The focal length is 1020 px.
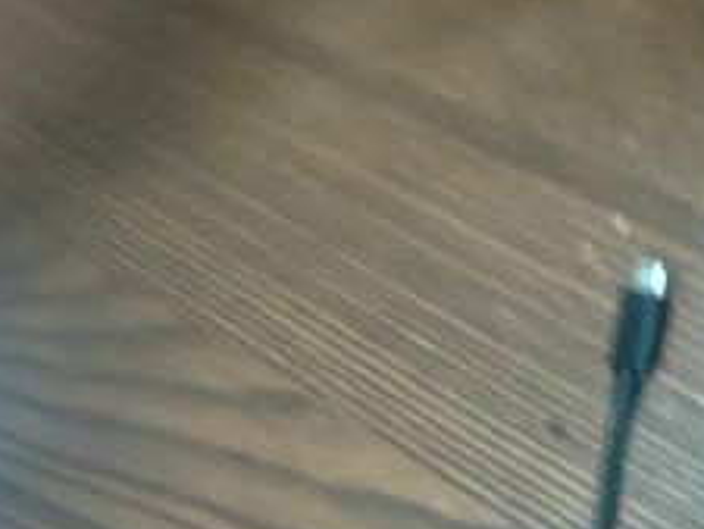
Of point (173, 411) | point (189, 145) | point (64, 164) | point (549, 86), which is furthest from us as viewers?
point (64, 164)

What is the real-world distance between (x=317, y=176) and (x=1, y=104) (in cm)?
13.7

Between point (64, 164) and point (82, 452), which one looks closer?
point (82, 452)

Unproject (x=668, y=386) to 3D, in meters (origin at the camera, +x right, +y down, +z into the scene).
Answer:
(0.077, 0.030, 0.239)

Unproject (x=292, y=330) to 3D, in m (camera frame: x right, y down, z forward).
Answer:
(-0.015, 0.019, 0.301)

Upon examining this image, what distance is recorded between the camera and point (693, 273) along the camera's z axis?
24.1 cm

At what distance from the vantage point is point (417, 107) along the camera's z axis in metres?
0.295

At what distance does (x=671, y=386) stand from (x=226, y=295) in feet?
0.452

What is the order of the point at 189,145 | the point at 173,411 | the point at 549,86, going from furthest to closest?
1. the point at 189,145
2. the point at 173,411
3. the point at 549,86

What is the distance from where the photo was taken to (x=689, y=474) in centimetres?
23.1

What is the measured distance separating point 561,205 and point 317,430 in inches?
3.61

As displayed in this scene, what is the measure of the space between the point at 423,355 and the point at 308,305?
41 millimetres

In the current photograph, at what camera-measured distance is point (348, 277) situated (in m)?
0.294

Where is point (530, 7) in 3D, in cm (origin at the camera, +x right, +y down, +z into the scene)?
(5.1, -7.3, 28.3)

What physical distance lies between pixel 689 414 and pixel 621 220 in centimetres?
5.3

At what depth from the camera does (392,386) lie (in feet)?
0.916

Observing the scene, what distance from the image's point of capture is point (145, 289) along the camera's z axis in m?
0.333

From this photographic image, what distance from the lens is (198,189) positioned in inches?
13.03

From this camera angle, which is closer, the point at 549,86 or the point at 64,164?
the point at 549,86

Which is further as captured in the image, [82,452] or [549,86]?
[82,452]

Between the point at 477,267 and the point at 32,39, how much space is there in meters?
0.198

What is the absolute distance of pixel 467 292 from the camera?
0.897ft

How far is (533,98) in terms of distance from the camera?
10.86 inches
